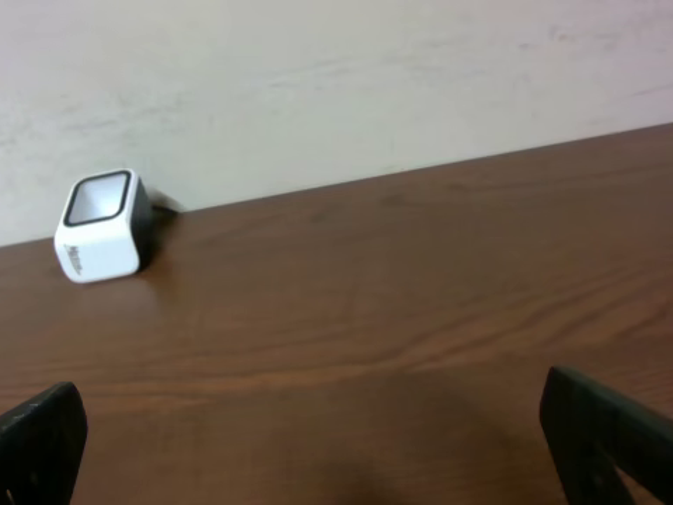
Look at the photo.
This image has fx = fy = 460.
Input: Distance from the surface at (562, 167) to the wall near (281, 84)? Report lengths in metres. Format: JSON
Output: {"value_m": 0.343}
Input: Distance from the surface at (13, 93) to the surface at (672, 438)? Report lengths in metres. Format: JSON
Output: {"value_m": 0.669}
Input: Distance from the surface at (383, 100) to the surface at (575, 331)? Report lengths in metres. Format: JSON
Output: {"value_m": 0.355}
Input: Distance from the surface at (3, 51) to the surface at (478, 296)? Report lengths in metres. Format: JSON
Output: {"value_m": 0.583}
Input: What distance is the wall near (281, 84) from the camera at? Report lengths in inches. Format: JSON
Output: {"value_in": 21.3}
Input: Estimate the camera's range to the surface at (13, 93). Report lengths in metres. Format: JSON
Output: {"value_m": 0.520}
